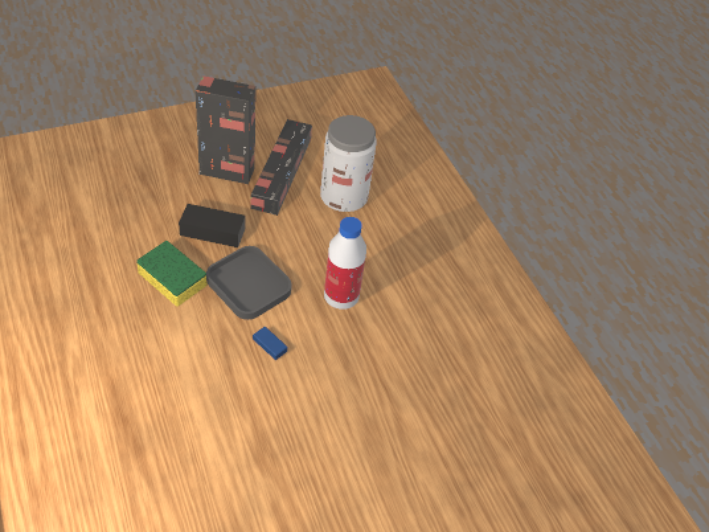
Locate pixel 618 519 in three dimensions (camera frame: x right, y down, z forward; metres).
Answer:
(0.328, 0.315, 1.141)

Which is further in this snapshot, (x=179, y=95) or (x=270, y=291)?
(x=179, y=95)

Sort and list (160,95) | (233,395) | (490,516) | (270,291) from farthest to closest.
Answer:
(160,95) → (270,291) → (233,395) → (490,516)

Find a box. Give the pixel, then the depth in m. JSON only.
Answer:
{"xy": [225, 129], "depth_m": 1.374}

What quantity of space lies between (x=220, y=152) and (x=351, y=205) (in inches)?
9.02

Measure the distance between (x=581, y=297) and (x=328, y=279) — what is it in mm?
1375

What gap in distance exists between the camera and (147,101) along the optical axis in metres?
2.848

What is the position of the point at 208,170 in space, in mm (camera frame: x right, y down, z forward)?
(-243, -159, 1450)

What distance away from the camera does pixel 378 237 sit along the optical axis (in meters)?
1.409

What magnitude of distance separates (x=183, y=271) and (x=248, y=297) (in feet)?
0.336

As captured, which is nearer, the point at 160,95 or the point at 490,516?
the point at 490,516

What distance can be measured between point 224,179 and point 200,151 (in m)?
0.066

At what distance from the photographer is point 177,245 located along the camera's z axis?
1.359 metres

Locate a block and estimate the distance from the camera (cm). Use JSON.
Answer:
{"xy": [270, 343], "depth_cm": 124.3}

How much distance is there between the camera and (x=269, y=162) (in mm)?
1447

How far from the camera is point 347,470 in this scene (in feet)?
3.759

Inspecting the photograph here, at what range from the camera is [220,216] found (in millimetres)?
1366

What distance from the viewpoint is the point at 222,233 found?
134.9 centimetres

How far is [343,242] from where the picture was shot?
1.217 metres
